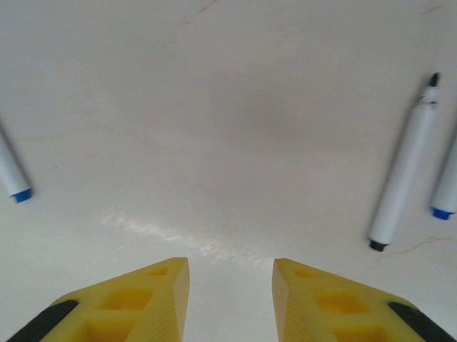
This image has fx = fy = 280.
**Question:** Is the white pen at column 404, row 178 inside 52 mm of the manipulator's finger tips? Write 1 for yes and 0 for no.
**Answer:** 0

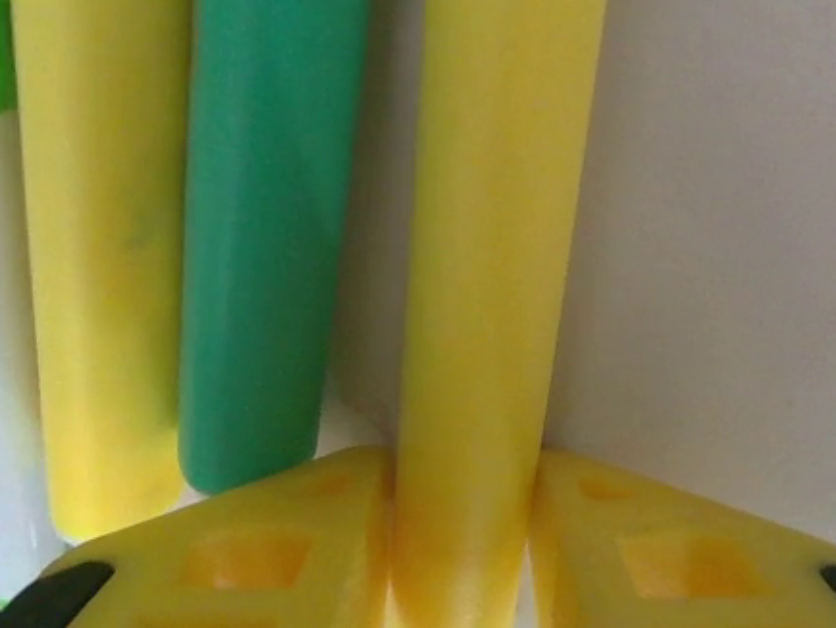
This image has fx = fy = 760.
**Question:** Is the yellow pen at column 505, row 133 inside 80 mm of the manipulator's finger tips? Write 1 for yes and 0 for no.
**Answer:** 1

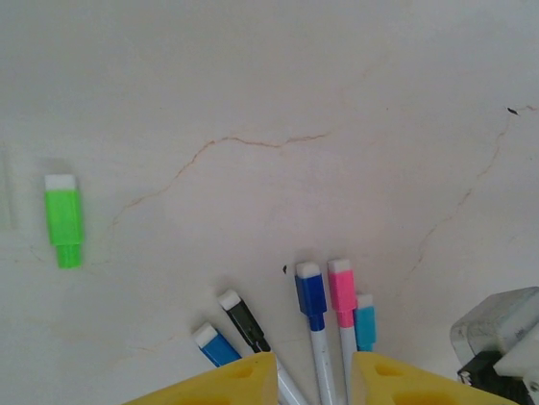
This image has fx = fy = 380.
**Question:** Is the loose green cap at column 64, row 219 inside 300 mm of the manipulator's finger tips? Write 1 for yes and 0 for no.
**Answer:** 1

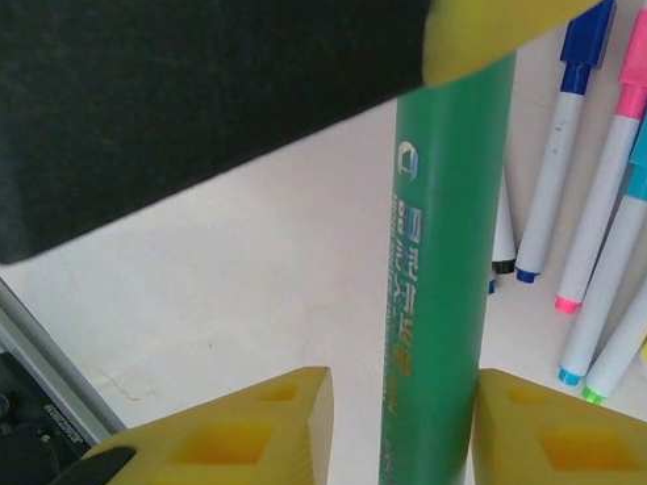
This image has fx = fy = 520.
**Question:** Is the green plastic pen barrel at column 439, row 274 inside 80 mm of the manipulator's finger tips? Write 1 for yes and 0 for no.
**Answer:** 1

